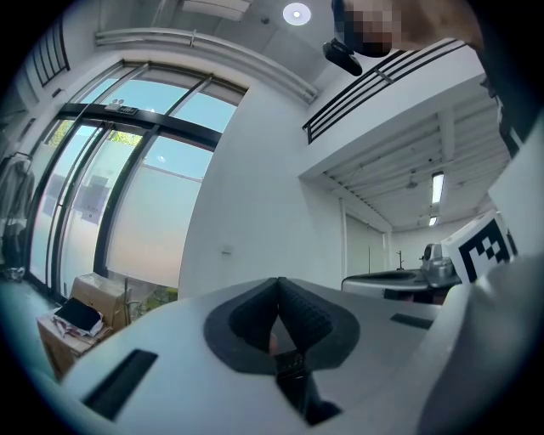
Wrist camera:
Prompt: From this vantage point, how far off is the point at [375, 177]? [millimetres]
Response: 1863 millimetres

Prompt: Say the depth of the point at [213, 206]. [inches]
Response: 44.0 inches

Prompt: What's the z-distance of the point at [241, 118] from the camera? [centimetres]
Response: 150.5 centimetres

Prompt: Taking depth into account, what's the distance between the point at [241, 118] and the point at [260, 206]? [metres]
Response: 1.298 metres

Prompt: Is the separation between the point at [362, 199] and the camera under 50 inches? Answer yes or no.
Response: No

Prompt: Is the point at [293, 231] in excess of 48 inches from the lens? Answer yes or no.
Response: Yes

